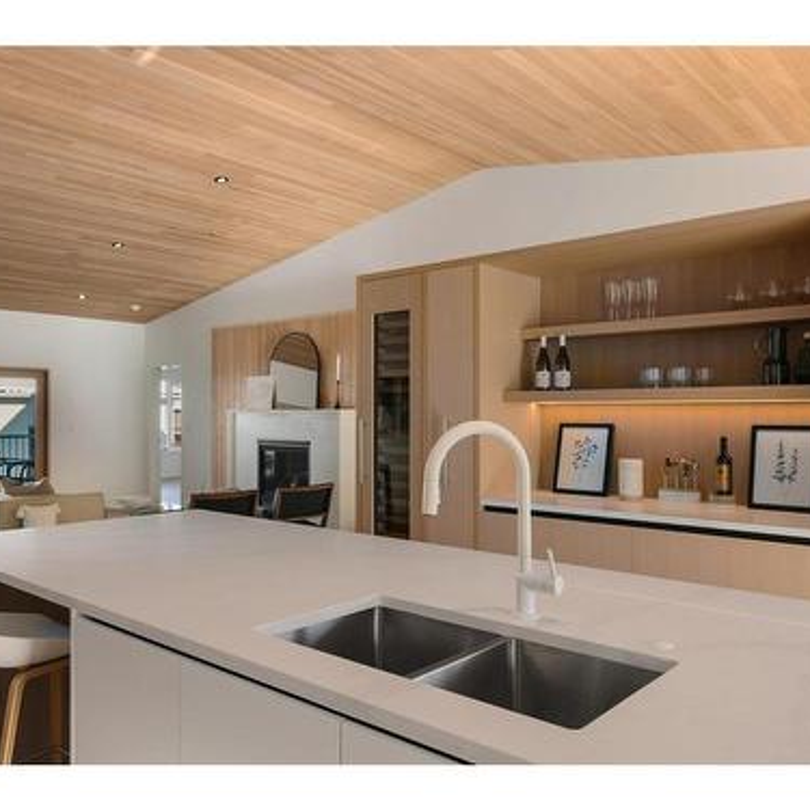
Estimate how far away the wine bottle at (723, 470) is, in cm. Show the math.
Edge pixels: (723, 435), (723, 497)
Real size: about 28.9 cm
Size in the image = 497 - 435 = 62 px
Focal length: about 740 px
Distance = focal length * real size / size in the image = 740 * 28.9 / 62 = 344.9 cm
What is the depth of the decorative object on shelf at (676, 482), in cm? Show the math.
Edge pixels: (679, 456), (679, 501)
Real size: about 22.2 cm
Size in the image = 501 - 456 = 45 px
Distance = focal length * real size / size in the image = 740 * 22.2 / 45 = 365.1 cm
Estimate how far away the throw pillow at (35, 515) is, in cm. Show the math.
Edge pixels: (16, 516), (59, 514)
Real size: about 28.4 cm
Size in the image = sqrt((59 - 16)^2 + (516 - 514)^2) = 43 px
Distance = focal length * real size / size in the image = 740 * 28.4 / 43 = 488.7 cm
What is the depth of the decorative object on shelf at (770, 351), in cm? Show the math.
Edge pixels: (770, 326), (774, 385)
Real size: about 26.6 cm
Size in the image = sqrt((774 - 770)^2 + (385 - 326)^2) = 59 px
Distance = focal length * real size / size in the image = 740 * 26.6 / 59 = 333.6 cm
